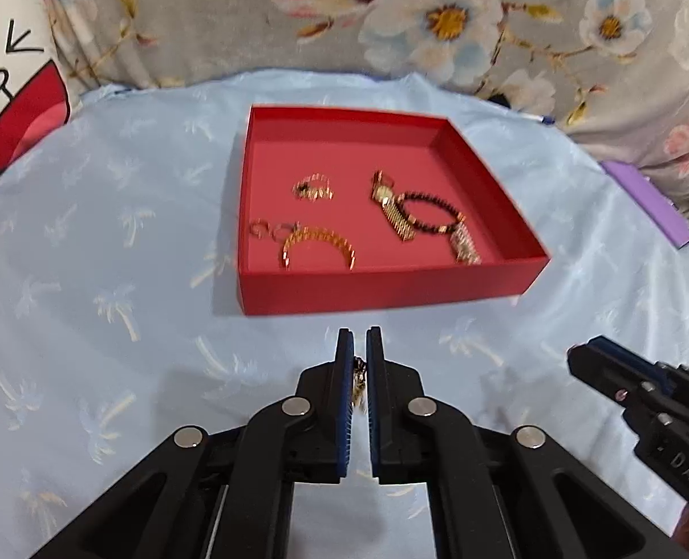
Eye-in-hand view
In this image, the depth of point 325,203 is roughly 32.6 cm.
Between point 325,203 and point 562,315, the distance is 24.8 cm.
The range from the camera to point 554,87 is 48.2 cm.
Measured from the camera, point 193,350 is 21.3 cm away.
